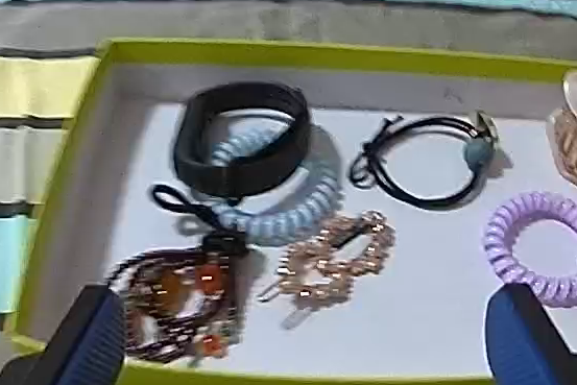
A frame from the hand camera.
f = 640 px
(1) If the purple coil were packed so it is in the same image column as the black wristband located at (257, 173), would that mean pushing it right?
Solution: no
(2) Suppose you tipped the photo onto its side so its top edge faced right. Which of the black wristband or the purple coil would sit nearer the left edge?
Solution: the purple coil
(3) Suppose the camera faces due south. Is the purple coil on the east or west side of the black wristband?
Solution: west
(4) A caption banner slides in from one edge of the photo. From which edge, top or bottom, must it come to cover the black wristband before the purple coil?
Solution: top
